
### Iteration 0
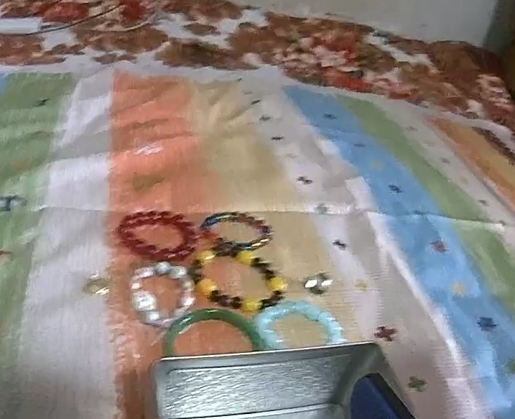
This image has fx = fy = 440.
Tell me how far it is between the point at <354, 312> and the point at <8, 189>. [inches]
Around 14.1 inches, point to point.
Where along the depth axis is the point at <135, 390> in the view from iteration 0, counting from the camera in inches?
About 10.3 inches from the camera.
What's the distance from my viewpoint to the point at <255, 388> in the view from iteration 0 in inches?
9.7 inches, roughly.

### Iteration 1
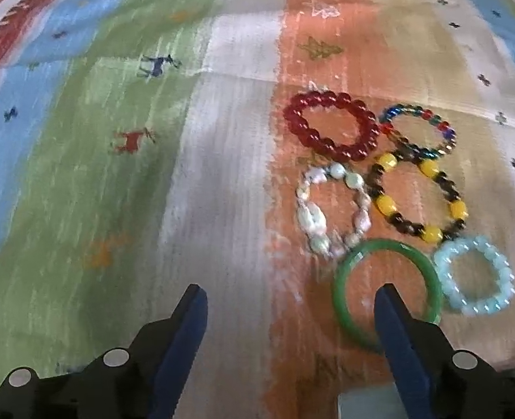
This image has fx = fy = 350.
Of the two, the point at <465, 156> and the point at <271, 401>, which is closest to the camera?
The point at <271, 401> is the nearer one.

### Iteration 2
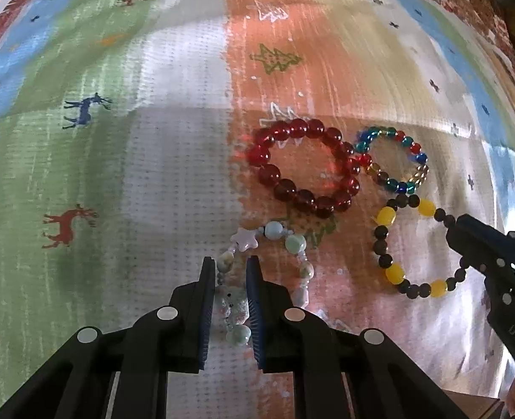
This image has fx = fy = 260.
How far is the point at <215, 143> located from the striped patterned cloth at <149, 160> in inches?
Estimated: 1.6 inches.
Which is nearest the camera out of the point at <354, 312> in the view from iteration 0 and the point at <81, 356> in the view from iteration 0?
The closer one is the point at <81, 356> in the view from iteration 0.
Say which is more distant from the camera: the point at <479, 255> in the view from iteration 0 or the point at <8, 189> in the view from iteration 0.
My answer is the point at <479, 255> in the view from iteration 0.

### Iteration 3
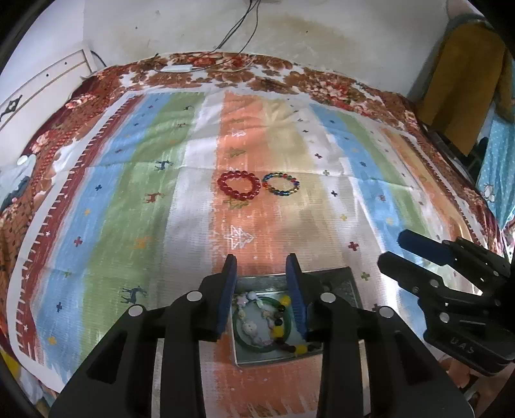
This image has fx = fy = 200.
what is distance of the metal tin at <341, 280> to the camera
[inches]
I'd estimate 8.3 inches.
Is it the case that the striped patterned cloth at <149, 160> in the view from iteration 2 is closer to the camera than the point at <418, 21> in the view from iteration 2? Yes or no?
yes
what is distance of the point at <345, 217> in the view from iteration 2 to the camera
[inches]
Estimated at 6.1 inches.
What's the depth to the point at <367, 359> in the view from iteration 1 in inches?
It's 7.3 inches away.
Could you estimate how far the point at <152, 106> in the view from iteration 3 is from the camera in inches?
Around 18.6 inches.
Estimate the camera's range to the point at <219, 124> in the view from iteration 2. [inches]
Estimated at 6.2 inches.
